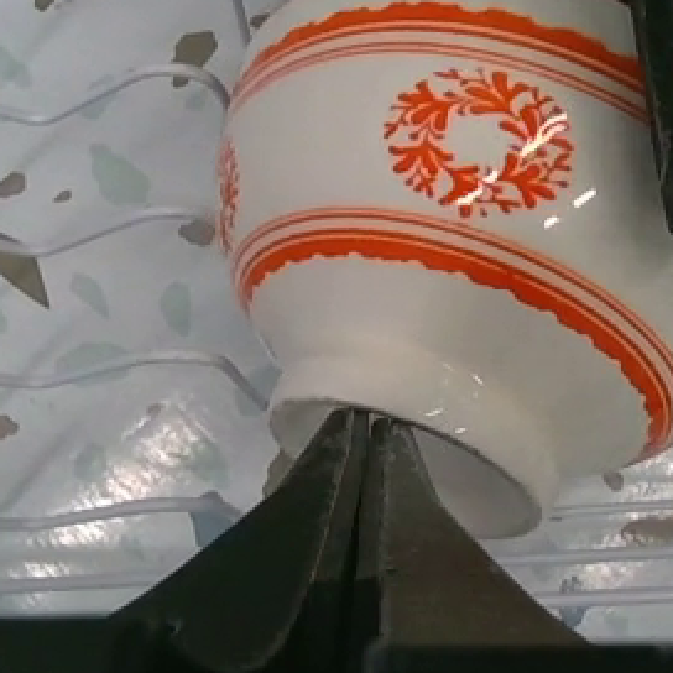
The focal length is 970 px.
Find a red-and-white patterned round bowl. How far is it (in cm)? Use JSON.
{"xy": [461, 268], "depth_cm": 13.5}
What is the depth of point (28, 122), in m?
0.277
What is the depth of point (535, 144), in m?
0.132
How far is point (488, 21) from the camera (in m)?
0.135
